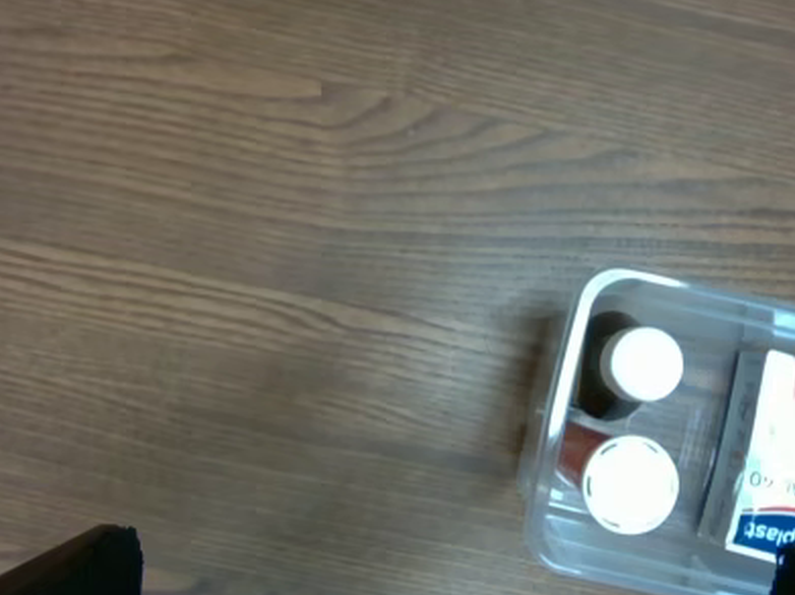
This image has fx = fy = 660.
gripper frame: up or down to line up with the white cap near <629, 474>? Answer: Down
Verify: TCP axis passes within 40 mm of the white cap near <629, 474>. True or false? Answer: False
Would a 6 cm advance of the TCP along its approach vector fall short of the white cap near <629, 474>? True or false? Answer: True
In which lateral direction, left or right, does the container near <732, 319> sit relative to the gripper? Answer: Right
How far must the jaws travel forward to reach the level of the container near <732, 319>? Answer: 21.5 cm
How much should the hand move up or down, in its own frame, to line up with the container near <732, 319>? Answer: 6.2 cm down
